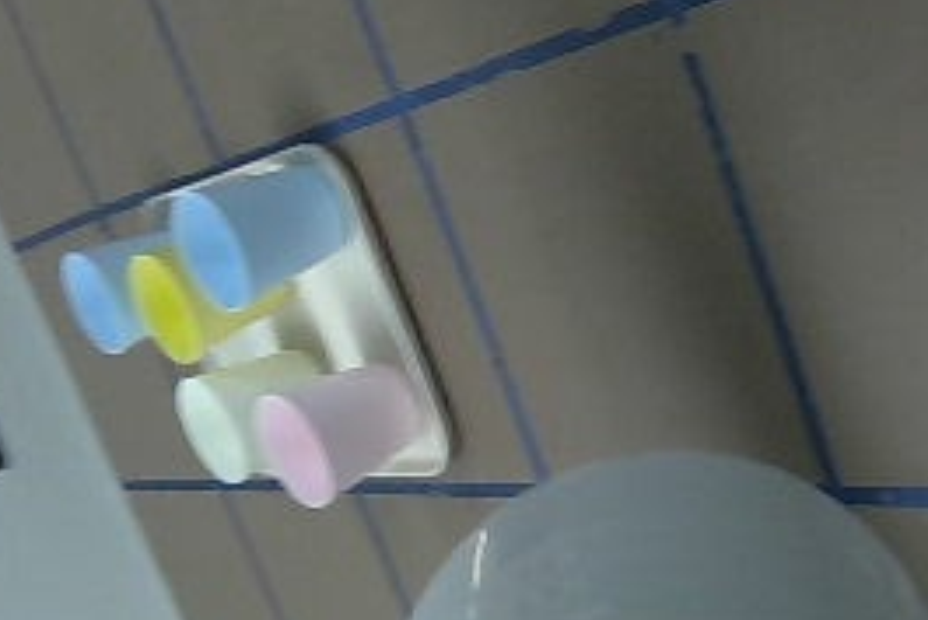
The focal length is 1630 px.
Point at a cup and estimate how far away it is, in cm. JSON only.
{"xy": [334, 432], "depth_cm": 99.0}
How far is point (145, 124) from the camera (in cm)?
114.9
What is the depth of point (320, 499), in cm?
101.0
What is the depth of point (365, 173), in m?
0.96
